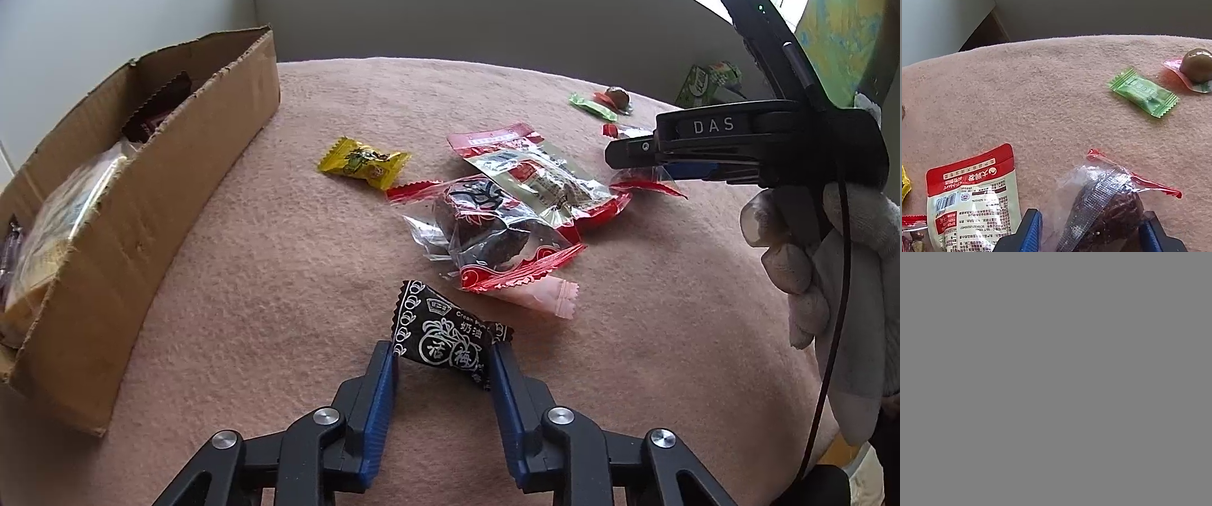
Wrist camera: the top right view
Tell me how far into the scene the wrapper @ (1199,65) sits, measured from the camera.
Approximately 14.4 cm.
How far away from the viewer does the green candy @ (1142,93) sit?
It's about 15.6 cm away.
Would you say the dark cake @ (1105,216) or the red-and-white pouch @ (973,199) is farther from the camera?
The red-and-white pouch is farther.
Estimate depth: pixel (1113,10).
59.8 cm.
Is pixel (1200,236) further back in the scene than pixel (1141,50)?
no
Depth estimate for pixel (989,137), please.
18.4 cm or so.
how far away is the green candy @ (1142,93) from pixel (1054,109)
About 6.3 cm.
